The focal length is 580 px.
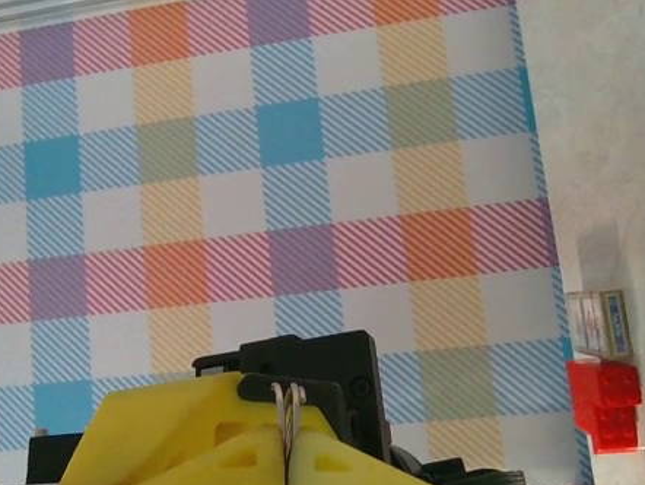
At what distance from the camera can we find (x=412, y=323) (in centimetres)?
73.2

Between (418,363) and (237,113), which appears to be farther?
(237,113)

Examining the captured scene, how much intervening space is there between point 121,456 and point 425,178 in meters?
0.687

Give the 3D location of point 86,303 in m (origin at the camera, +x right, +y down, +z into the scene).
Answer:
(-0.326, 0.084, 0.767)

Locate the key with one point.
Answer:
[288, 401]

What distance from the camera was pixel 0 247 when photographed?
788mm

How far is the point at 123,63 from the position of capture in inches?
31.69

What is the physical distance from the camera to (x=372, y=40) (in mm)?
781

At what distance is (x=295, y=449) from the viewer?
8.2cm

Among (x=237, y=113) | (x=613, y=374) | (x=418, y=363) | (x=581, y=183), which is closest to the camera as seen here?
(x=613, y=374)

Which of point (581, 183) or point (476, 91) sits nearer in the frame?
point (581, 183)

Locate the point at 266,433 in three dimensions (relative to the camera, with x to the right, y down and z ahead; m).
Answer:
(-0.009, 0.029, 0.088)

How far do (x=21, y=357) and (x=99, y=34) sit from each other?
47.6cm

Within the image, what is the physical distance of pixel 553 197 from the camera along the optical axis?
645 mm

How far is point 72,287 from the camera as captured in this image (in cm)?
77.1

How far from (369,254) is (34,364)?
0.485m

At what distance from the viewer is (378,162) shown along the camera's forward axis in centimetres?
76.0

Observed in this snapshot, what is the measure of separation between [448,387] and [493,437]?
0.255ft
